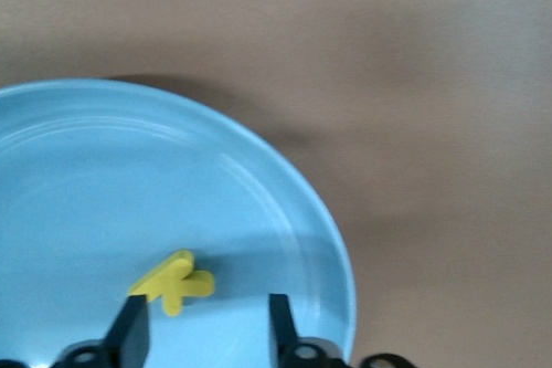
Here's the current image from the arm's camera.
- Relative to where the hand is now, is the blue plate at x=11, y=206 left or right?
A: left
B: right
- A
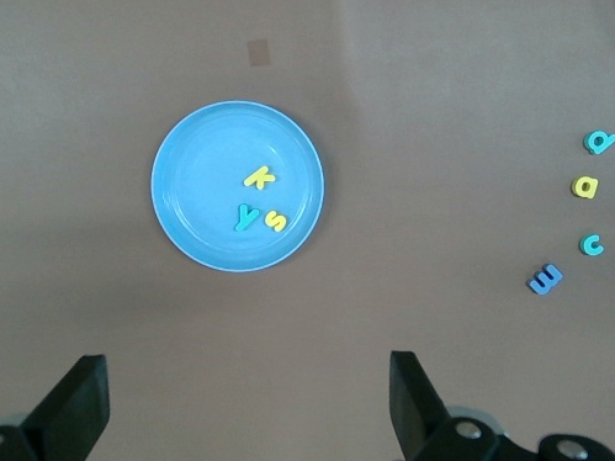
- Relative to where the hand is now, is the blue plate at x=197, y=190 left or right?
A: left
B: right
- A
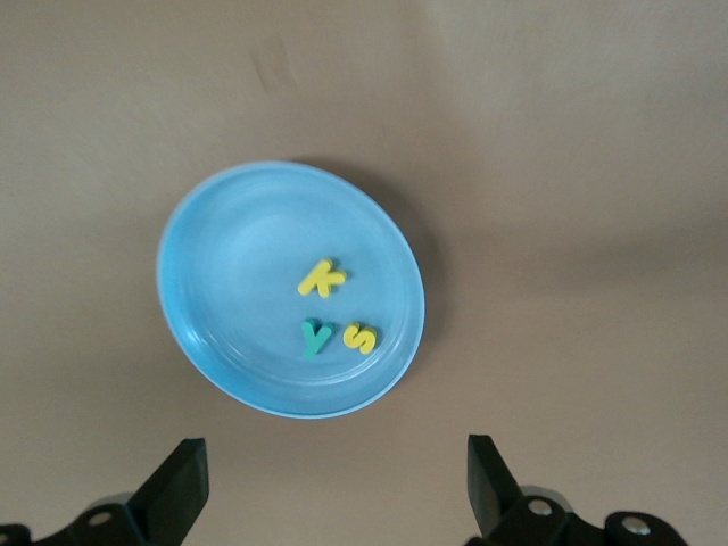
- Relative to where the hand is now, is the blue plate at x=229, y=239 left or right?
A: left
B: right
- A
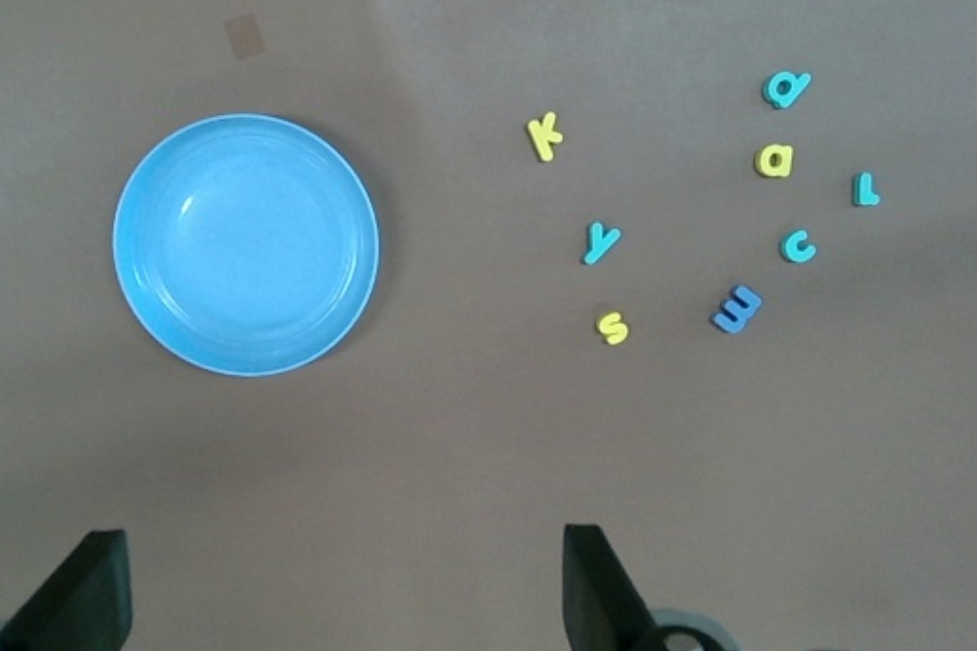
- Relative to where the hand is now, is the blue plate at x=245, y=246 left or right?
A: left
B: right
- A
